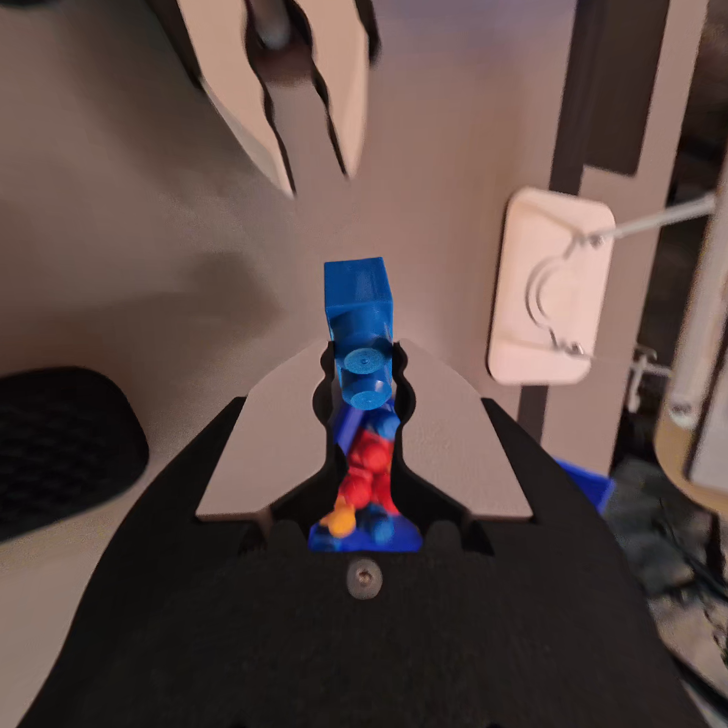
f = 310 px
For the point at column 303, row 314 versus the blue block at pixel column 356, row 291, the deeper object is the point at column 303, row 314.
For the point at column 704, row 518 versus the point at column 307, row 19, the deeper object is the point at column 704, row 518.
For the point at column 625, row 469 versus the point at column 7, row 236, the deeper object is the point at column 625, row 469.
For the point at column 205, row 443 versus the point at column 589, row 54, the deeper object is the point at column 589, row 54.
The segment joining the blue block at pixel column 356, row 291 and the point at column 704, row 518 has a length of 2906 millimetres.
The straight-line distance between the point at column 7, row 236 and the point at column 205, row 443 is 296 millimetres.
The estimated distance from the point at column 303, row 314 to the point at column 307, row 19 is 201 millimetres.
